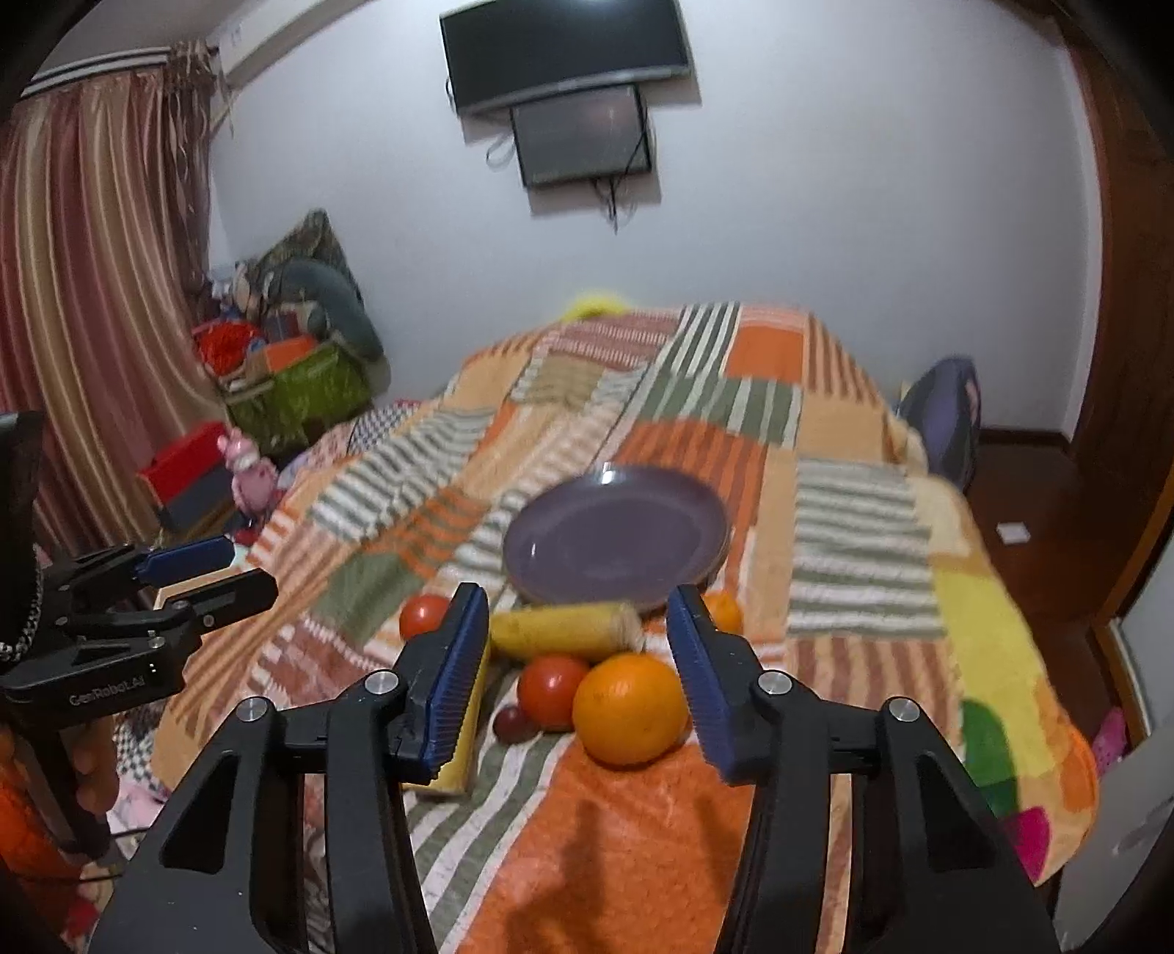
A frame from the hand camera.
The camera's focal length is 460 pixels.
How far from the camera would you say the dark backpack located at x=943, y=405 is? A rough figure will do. roughly 104 cm
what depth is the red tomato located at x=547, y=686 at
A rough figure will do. roughly 24 cm
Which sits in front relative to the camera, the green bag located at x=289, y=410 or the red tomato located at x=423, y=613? the red tomato
